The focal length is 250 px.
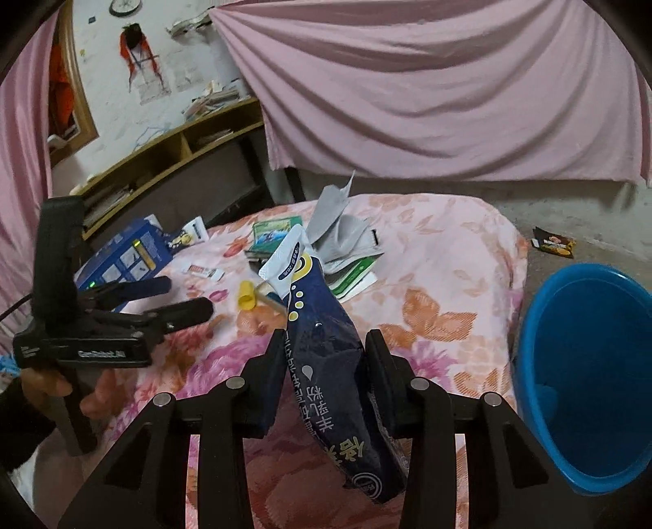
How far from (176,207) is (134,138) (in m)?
0.458

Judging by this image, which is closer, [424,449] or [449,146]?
[424,449]

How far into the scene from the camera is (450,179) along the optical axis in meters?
0.847

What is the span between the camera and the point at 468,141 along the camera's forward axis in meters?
0.715

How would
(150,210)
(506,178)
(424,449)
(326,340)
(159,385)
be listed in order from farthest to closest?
(150,210), (506,178), (159,385), (326,340), (424,449)

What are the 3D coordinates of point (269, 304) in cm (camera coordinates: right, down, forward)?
(-4.6, 2.8, 20.8)

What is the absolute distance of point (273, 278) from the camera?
161 millimetres

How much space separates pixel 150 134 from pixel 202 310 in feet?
3.576

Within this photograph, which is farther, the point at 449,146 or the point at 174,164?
the point at 174,164

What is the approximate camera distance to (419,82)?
0.678m

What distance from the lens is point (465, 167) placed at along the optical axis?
776 mm

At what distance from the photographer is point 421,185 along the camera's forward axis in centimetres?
104.2

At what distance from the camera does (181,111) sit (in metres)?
0.973

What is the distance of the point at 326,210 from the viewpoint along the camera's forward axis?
0.198m

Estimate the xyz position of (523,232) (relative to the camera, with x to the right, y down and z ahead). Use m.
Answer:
(0.882, -0.172, 0.837)

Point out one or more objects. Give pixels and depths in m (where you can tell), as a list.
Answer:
- table [440,265]: 0.194 m
- blue bin [587,366]
- dark blue snack bag [326,346]: 0.104 m

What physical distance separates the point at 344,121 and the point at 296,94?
10.16 inches

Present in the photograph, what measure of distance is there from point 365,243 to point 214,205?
1.335 m
